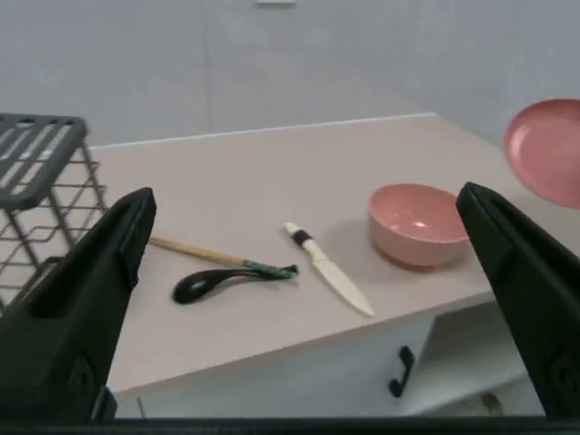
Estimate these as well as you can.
Query: Checking: how far is the spot at (x=348, y=242) from the spot at (x=522, y=247)? Measure in cm. No need to be exact.
Result: 50 cm.
Query: For the log: distance between the spot at (x=224, y=18) and the spot at (x=58, y=61)? Measure in cm. No need to be exact.
Result: 32 cm.
Query: Which one is more in the foreground, the spot at (x=348, y=242) or the spot at (x=58, y=61)?
Result: The spot at (x=348, y=242).
